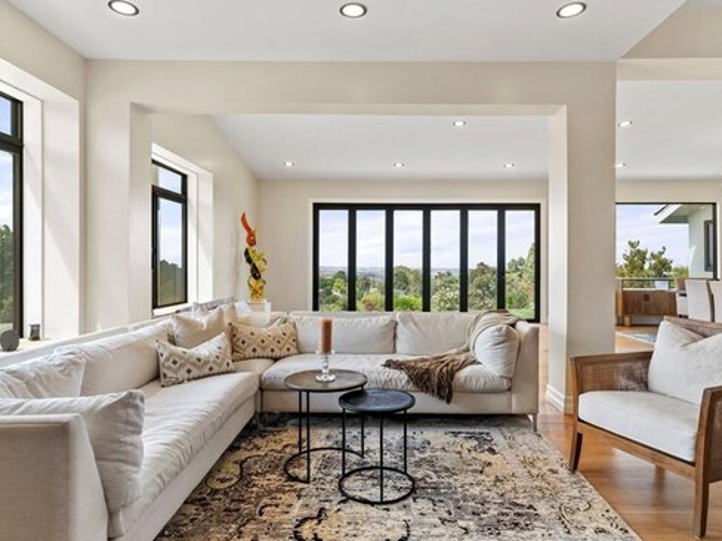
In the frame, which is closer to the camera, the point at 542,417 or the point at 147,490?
the point at 147,490

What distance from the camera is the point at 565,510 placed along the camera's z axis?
2.03 m

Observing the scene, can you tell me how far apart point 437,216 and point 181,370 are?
239 inches

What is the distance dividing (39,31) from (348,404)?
3.14 meters

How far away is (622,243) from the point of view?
8811mm

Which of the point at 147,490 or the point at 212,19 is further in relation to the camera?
the point at 212,19

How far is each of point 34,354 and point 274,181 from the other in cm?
565

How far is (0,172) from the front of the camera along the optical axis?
3045 millimetres

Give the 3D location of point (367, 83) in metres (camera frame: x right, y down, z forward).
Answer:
(0.06, -1.48, 3.50)

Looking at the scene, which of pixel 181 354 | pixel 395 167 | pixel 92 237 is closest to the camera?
pixel 181 354

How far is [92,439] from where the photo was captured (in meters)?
1.37

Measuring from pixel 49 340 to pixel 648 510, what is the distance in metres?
3.87

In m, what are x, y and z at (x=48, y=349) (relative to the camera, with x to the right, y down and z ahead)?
(-1.88, 0.48, 2.71)

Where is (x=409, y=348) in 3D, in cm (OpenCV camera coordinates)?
(41, 65, 366)

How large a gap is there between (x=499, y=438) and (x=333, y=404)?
1.16 m

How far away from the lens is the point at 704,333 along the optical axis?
2.39m

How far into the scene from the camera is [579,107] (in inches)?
136

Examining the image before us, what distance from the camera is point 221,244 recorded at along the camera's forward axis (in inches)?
228

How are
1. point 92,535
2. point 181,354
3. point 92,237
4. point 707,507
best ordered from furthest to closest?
point 92,237 > point 181,354 > point 707,507 > point 92,535

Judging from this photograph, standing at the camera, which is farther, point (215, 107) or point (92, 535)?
point (215, 107)

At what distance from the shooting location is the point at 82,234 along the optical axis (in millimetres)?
3419

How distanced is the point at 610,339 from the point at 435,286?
15.2ft

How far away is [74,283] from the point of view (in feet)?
11.0
